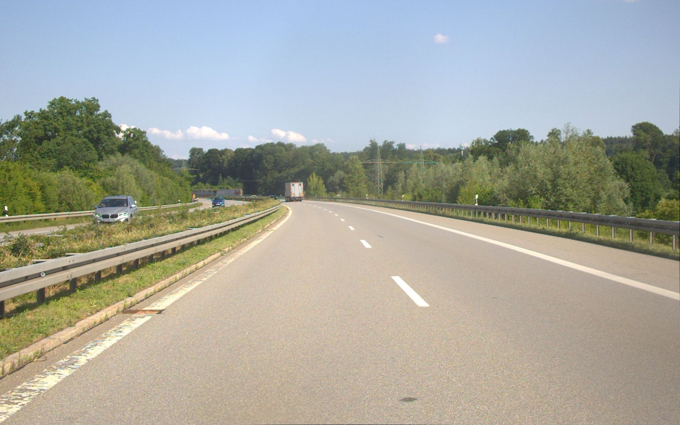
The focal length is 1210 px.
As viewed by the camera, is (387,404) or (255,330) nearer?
(387,404)

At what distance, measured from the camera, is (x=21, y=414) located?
8.49 m

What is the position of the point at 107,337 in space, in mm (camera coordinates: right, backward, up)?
(-2490, -13110, -1391)

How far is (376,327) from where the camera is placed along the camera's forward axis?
547 inches

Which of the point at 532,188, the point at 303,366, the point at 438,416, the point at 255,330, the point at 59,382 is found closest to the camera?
the point at 438,416

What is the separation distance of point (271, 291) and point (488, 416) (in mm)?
10819

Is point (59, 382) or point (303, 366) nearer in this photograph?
point (59, 382)

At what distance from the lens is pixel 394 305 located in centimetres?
1654

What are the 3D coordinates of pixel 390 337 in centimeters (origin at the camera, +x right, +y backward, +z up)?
(57, -1304, -138)

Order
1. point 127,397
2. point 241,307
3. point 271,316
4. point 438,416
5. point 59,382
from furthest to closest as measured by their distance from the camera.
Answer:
point 241,307
point 271,316
point 59,382
point 127,397
point 438,416

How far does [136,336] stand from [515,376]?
192 inches

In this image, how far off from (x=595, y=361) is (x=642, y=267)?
12.5 metres

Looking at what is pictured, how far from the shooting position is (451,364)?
1093cm

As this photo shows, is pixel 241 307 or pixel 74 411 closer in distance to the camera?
pixel 74 411

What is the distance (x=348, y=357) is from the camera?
1137cm

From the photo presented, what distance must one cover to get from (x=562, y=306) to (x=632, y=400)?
7274 mm

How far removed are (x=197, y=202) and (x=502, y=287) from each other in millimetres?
22567

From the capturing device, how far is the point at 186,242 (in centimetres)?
2675

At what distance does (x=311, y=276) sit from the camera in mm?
22749

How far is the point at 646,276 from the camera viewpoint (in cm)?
2093

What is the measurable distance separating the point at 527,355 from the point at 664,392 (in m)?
2.25

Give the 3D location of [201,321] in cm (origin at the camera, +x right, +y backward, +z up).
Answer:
(-166, -1480, -137)

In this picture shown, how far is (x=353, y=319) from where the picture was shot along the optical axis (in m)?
14.8
